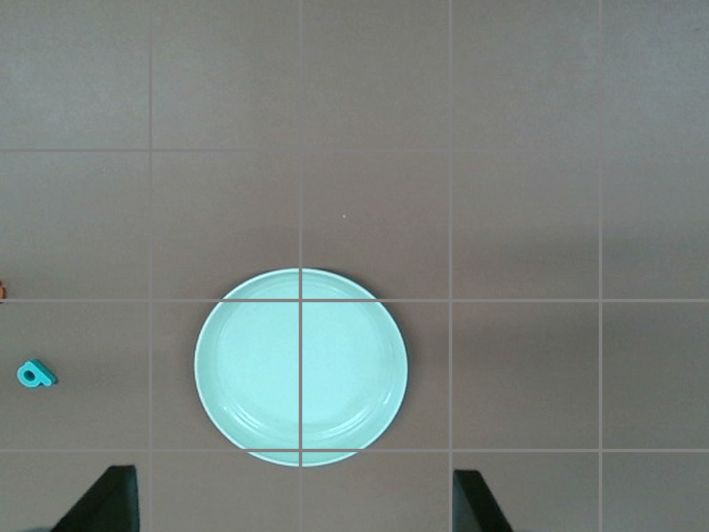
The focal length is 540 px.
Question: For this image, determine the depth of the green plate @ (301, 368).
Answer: Approximately 51.5 cm

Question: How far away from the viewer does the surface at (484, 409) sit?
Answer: Approximately 53.0 cm

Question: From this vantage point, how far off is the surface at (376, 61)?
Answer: Approximately 46.2 cm

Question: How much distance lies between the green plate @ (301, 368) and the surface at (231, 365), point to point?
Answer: Approximately 6.8 cm

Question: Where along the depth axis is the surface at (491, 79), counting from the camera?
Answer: Approximately 46.7 cm

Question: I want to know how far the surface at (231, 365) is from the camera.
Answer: Approximately 51.2 cm

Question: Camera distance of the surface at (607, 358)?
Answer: Approximately 52.1 cm

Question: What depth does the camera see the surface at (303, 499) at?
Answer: Approximately 54.9 cm

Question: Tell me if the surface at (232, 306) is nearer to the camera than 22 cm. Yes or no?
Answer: No

